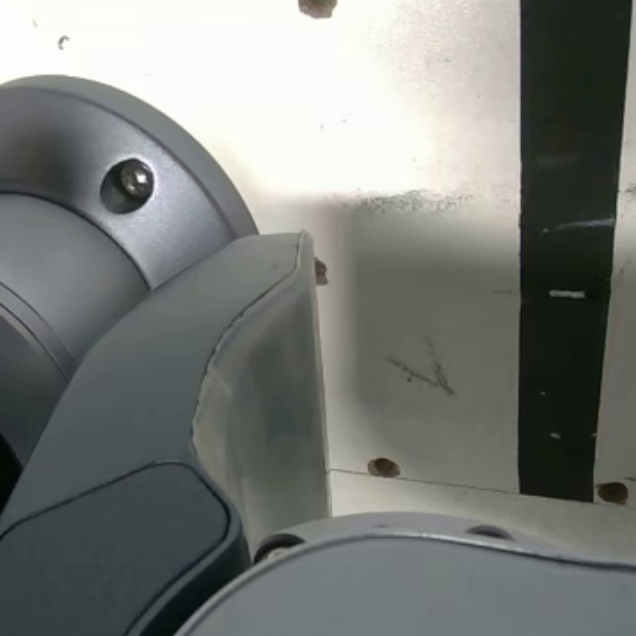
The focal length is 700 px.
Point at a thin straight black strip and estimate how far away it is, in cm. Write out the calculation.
Pixel: (569, 198)
Endpoints: (521, 191), (617, 198)
Size in pixels = sqrt((617 - 521)**2 + (198 - 191)**2) = 96 px
True size ~ 2.0 cm
Depth = focal length * true size / size in pixels = 700 * 2.0 / 96 = 14.6 cm
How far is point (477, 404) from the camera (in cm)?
18.8
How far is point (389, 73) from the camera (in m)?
0.147
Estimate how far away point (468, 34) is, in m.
0.138
